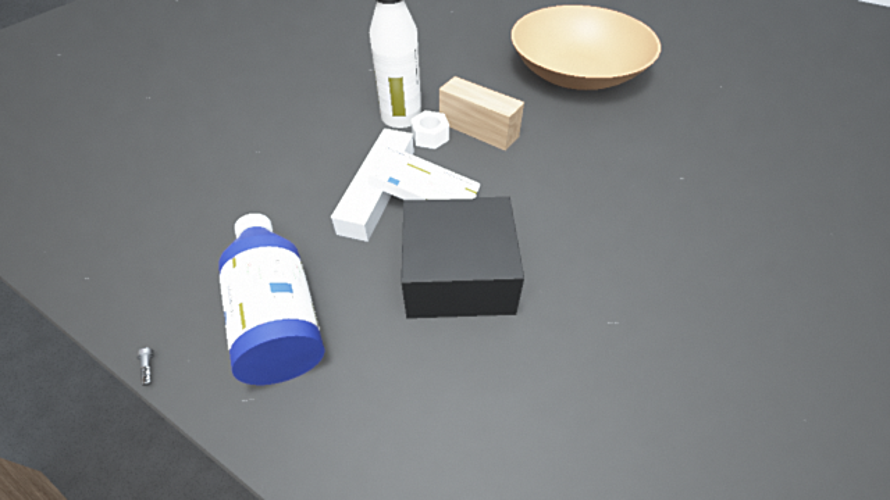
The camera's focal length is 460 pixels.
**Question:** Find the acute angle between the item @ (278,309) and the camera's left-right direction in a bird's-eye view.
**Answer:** 68 degrees

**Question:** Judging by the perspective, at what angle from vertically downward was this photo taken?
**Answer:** 39 degrees

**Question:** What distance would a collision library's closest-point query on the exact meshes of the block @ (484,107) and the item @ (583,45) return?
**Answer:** 8 cm

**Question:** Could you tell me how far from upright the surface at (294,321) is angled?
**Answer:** 52 degrees

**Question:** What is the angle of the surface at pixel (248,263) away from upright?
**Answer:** 85 degrees

